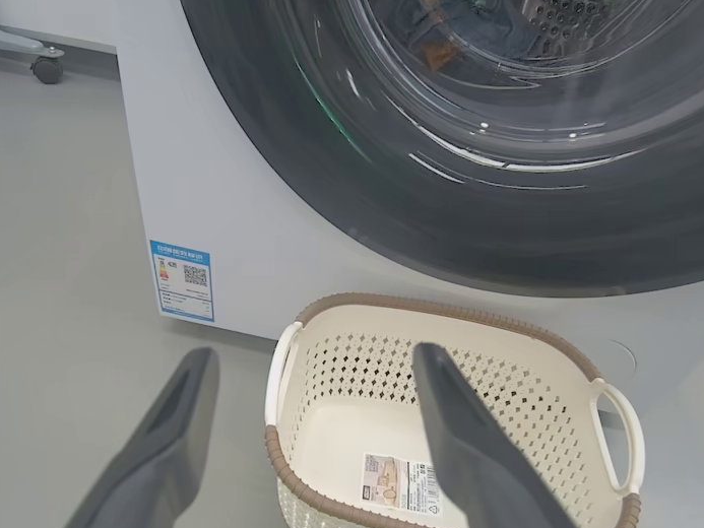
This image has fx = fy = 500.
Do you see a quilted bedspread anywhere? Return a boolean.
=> false
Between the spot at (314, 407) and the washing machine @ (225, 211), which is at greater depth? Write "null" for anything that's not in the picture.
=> spot at (314, 407)
